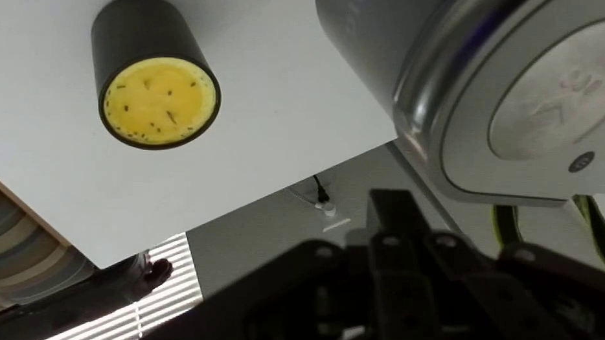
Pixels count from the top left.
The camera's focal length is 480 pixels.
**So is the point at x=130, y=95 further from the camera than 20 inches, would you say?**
no

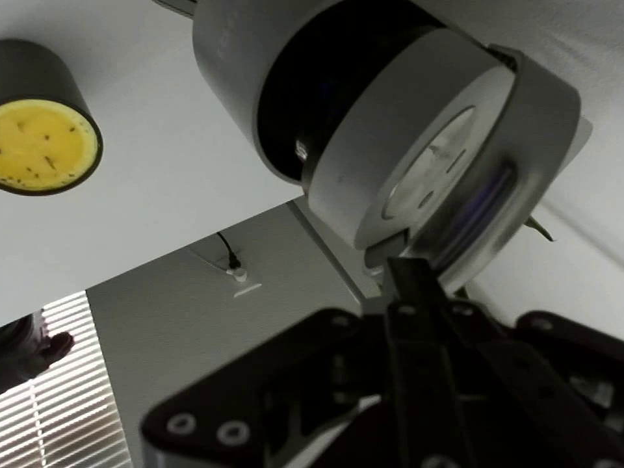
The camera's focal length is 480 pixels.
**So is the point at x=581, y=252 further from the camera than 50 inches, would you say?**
no

